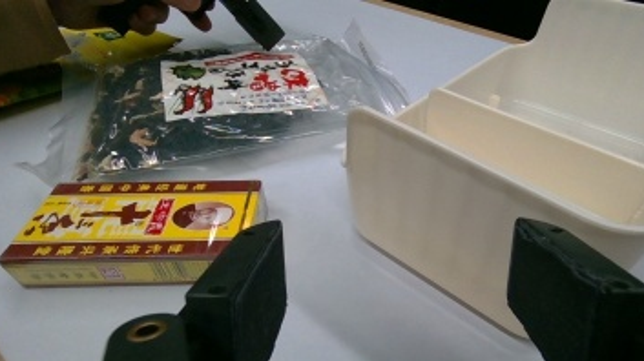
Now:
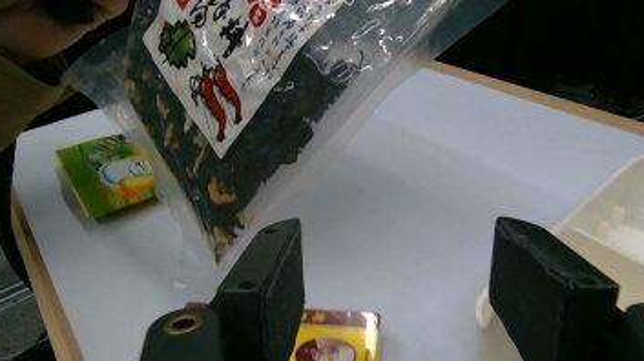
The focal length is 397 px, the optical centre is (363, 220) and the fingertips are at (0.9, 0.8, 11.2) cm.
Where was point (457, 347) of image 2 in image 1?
[339, 212]
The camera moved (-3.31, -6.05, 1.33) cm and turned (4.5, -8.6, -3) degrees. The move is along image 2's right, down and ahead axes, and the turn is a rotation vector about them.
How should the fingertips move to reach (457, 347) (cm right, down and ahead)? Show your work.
In image 1: (339, 212)
Lens distortion: small
Without the rotation = (339, 212) rotated by (-4.5, 8.6, 3) degrees = (398, 244)
Disparity in y = 244 - 347 = -103 px
Pixels from centre = 244 - 220 = 24 px
Depth = (focal length * move down - pixels from centre * move ahead) / disparity = (397 * (-6.05) - 24 * 1.33) / (-103) = (-2401.85 - 31.92) / (-103) = -2433.77 / (-103) = 23.6 cm
Right of the camera = (x - centre x) * depth / focal length = (457 - 363) * 23.6 / 397 = 5.6 cm
Down from the camera = (y - centre y) * depth / focal length = (347 - 220) * 23.6 / 397 = 7.5 cm
Offset = (right, down, depth) - fingertips = (5.6, 7.5, 23.6) - (0.9, 0.8, 11.2) = (4.7, 6.7, 12.4) cm
If I closed now, would that point be between the fingertips? no
